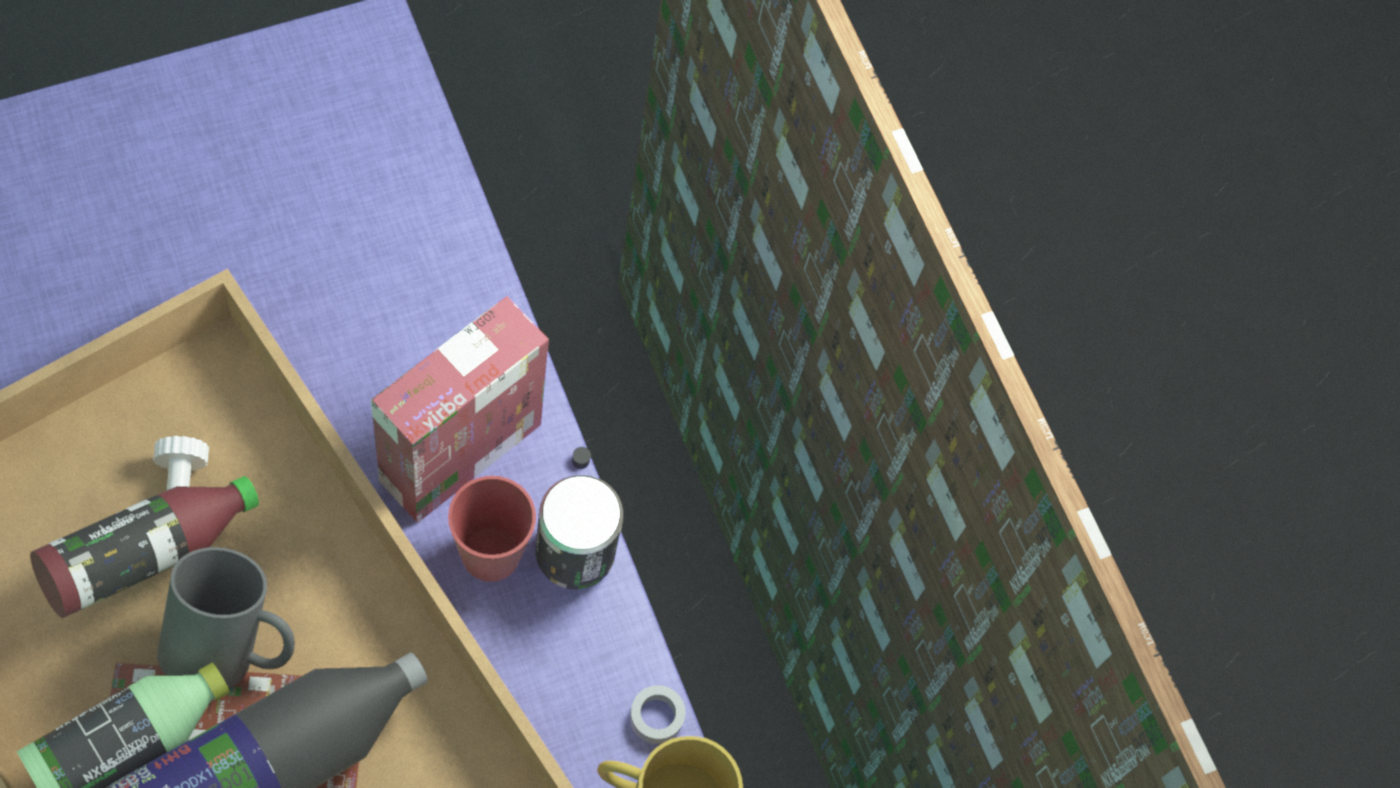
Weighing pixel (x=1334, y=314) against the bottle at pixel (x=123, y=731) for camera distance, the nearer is the bottle at pixel (x=123, y=731).
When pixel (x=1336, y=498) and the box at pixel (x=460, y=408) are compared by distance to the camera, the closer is the box at pixel (x=460, y=408).
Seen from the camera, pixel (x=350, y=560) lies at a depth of 1.89 metres.
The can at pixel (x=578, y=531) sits 1.81 metres from the camera.
